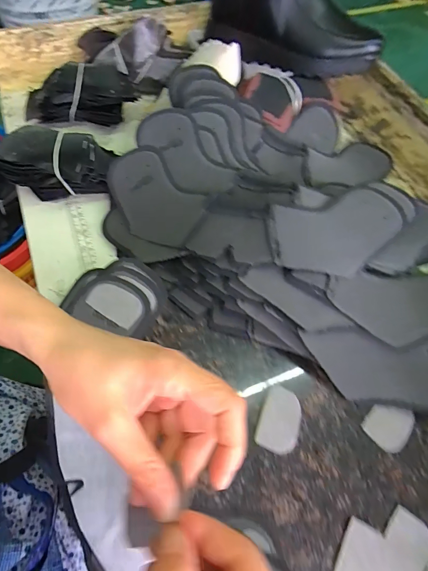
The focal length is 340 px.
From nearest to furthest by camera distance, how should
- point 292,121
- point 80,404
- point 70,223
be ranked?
point 80,404 < point 70,223 < point 292,121

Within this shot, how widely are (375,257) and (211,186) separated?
0.193 metres

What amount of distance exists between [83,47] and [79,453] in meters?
0.601

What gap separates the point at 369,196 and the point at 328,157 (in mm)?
143

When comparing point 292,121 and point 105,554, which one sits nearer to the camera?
point 105,554

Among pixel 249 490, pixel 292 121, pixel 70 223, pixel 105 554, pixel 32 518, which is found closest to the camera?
pixel 105 554

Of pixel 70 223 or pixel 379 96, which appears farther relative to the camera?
pixel 379 96

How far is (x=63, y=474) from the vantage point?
10.05 inches

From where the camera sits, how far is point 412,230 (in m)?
0.413

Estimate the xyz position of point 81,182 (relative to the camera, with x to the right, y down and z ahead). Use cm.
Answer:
(-16.9, -12.8, 40.9)

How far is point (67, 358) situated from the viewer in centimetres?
19.4

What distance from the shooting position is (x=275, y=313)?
346mm

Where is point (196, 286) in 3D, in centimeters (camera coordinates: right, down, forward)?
(-2.2, 0.3, 36.6)

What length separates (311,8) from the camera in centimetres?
46.9

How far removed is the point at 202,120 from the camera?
44.0 centimetres

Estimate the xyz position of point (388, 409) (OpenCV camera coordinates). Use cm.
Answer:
(16.3, 12.0, 34.5)

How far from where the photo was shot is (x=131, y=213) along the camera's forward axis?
414 mm

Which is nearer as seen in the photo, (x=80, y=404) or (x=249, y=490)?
(x=80, y=404)

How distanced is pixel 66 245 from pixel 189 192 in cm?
17.0

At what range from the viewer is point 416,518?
0.305 metres

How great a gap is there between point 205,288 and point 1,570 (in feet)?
1.082

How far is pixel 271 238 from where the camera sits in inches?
13.93

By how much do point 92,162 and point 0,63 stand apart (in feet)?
0.931
